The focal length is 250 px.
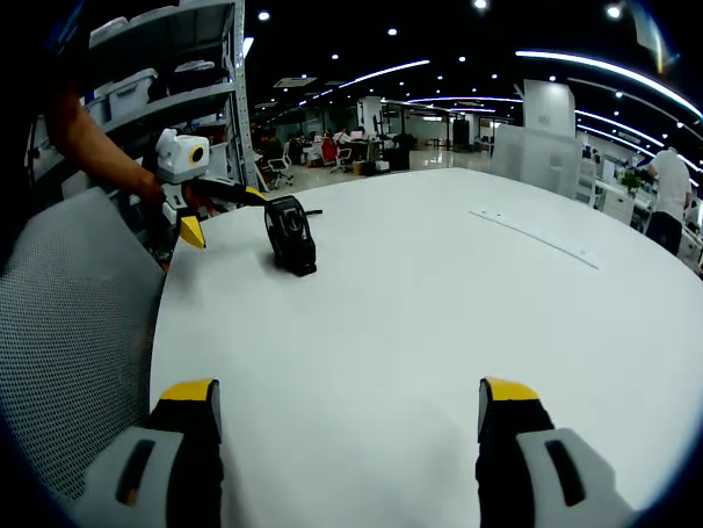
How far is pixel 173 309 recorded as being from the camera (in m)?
0.250

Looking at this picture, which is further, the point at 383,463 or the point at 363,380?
the point at 363,380

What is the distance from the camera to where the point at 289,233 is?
0.294m

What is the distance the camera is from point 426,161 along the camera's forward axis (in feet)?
15.911

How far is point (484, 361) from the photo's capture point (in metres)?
0.168

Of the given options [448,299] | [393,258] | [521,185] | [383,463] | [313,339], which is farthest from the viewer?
[521,185]

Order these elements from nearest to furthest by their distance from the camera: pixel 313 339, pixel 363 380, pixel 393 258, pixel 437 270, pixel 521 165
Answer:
pixel 363 380, pixel 313 339, pixel 437 270, pixel 393 258, pixel 521 165

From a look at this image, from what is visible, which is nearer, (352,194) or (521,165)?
(352,194)

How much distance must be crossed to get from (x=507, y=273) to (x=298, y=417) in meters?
0.288

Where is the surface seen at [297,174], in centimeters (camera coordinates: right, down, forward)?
(-118.3, -196.7, 506.0)

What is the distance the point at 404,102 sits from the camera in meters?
5.289

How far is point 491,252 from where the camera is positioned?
32.0 centimetres

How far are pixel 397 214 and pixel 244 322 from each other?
14.01 inches

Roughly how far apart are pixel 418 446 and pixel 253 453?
0.106 metres

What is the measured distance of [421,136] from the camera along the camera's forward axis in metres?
5.396

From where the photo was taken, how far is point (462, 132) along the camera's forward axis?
514.4 centimetres

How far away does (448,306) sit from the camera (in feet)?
0.760

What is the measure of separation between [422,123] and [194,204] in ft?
20.808

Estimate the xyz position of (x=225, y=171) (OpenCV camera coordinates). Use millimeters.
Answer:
(-708, -526, 1185)

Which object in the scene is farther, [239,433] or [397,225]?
[397,225]

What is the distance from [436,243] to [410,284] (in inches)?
4.79

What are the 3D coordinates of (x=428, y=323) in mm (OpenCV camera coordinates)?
(71, 55, 215)

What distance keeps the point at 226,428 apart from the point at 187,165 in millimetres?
326
